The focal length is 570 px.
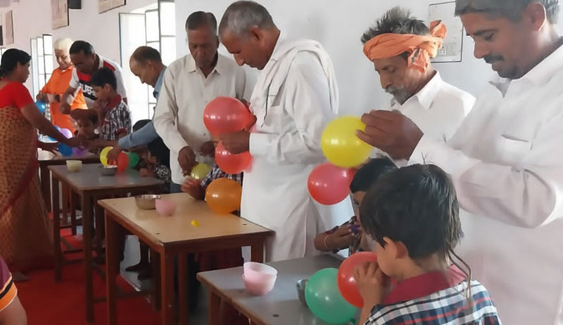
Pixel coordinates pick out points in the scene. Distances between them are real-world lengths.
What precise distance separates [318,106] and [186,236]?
68 centimetres

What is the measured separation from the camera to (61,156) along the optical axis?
4.49 metres

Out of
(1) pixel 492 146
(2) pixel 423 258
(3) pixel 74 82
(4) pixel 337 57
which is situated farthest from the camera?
(3) pixel 74 82

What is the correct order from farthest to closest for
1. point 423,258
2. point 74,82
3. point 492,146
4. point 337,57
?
point 74,82 > point 337,57 > point 492,146 > point 423,258

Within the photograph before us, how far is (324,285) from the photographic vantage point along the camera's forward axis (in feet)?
4.82

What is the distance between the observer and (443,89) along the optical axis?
5.54 feet

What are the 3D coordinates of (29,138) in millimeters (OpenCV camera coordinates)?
(-1646, -156, 3715)

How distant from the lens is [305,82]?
2.04m

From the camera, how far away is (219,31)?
220 centimetres

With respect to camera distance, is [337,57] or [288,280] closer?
[288,280]

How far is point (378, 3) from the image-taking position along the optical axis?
90.0 inches

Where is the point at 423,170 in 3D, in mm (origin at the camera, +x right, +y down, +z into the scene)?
(270, 16, 1083)

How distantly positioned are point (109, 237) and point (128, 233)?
48.0 inches

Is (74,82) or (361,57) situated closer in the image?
(361,57)

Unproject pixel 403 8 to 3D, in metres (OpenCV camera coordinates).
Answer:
(0.46, -0.58, 2.16)

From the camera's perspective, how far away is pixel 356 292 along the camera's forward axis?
1.39 m

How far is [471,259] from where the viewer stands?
1.40 meters

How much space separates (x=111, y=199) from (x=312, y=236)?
1088mm

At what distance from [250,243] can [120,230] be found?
1883 mm

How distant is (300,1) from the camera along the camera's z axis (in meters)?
2.77

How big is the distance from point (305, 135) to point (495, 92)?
79 cm

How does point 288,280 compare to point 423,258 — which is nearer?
point 423,258

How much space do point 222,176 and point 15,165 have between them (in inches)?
68.5
